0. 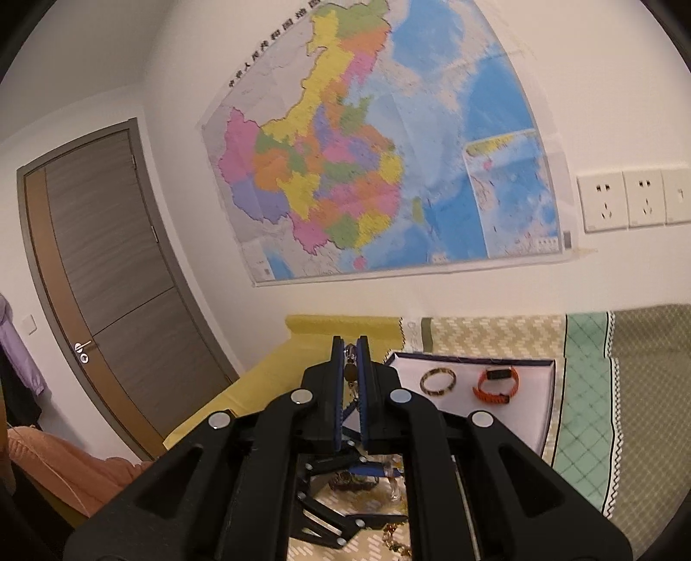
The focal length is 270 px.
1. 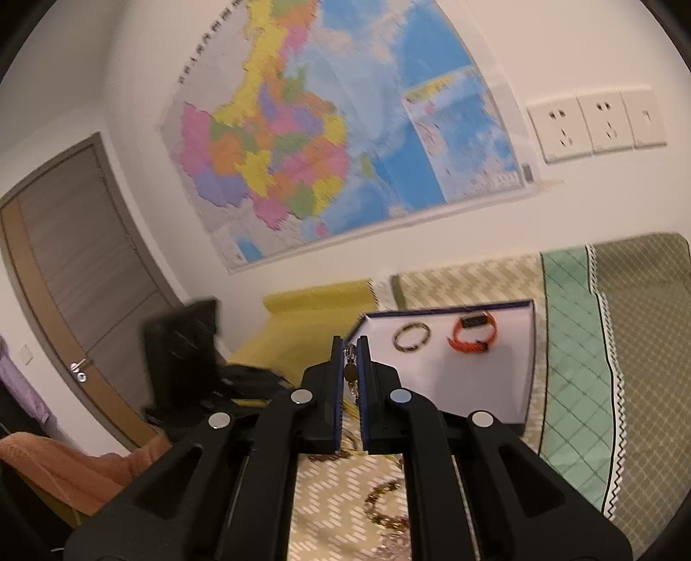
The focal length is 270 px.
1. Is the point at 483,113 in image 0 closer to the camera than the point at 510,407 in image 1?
No.
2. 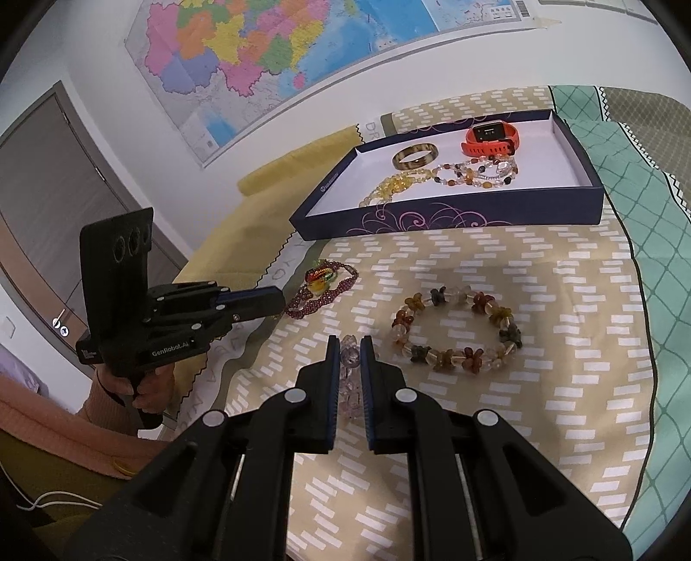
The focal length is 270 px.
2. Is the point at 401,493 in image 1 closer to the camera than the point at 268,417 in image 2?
No.
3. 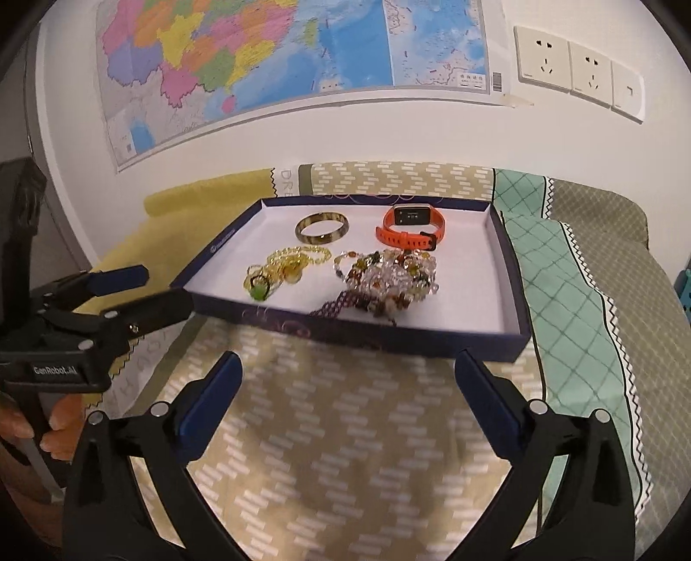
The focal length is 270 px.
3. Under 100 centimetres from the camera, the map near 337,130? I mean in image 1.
Yes.
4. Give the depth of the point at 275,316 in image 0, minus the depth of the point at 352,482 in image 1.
71.7 centimetres.
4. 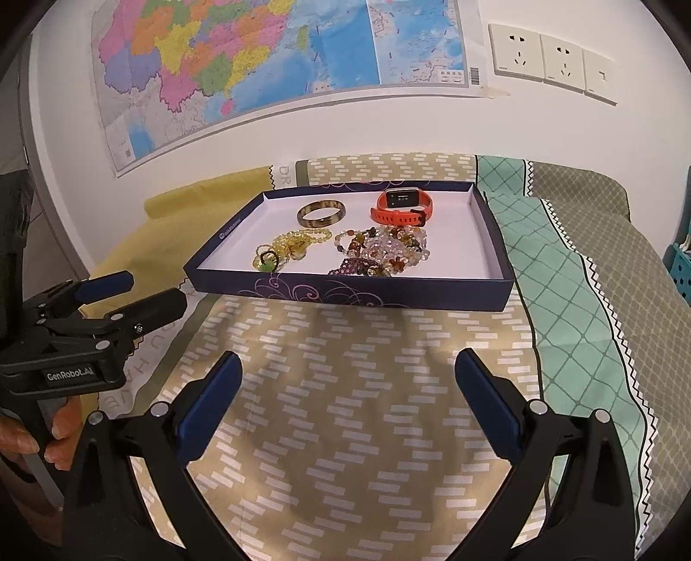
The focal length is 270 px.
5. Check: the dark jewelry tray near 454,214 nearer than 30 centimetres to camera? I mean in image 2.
Yes.
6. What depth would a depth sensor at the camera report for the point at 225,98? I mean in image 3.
35.0 centimetres.
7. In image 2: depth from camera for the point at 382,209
21.7 centimetres.
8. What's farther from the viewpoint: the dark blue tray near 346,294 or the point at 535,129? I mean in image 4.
The point at 535,129.
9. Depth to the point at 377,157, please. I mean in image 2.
36.7 centimetres.
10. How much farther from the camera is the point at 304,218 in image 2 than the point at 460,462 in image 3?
16.4 centimetres.
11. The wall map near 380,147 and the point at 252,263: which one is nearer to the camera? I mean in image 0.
The wall map near 380,147.
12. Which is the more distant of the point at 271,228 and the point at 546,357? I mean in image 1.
The point at 271,228.
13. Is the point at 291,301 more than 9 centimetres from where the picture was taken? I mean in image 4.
Yes.
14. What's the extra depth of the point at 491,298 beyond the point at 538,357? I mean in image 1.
16.5 centimetres.
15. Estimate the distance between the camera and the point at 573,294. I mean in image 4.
16.8 centimetres.
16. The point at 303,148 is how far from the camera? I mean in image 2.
52.4 centimetres.
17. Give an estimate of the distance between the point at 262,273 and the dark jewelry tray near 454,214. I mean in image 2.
22.1 centimetres.
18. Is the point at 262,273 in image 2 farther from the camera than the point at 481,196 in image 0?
No.
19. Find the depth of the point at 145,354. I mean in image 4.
19.4 centimetres.
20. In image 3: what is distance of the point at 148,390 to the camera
16.2 centimetres.
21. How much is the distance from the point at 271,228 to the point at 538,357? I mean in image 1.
63.4 centimetres.
